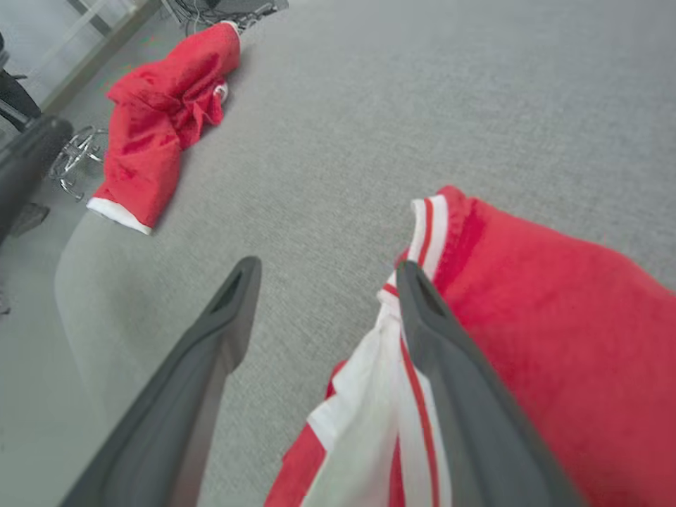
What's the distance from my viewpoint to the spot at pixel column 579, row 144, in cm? 17.1
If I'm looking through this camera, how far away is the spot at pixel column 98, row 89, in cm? 204.2
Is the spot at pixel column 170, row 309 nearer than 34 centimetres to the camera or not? Yes.
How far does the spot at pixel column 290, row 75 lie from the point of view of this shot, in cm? 33.7
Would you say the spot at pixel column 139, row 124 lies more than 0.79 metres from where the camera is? No.
